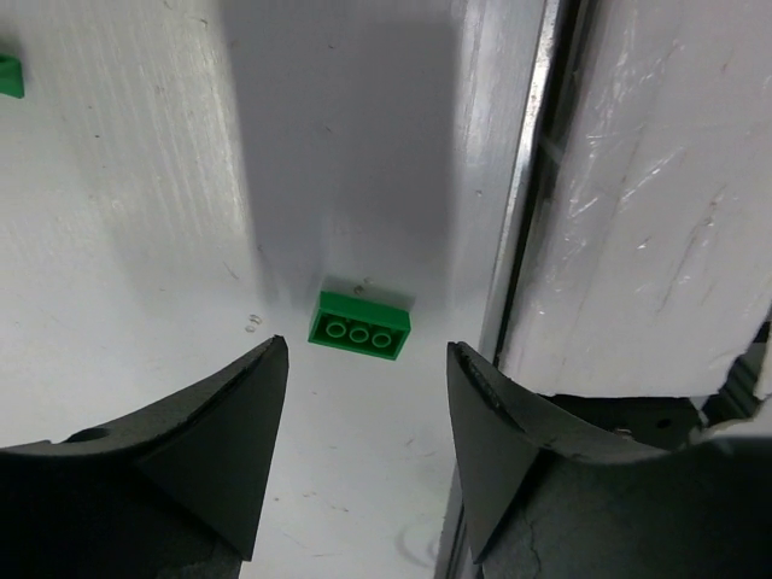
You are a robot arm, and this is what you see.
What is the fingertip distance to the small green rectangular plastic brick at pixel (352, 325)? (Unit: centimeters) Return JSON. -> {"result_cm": 1.5}
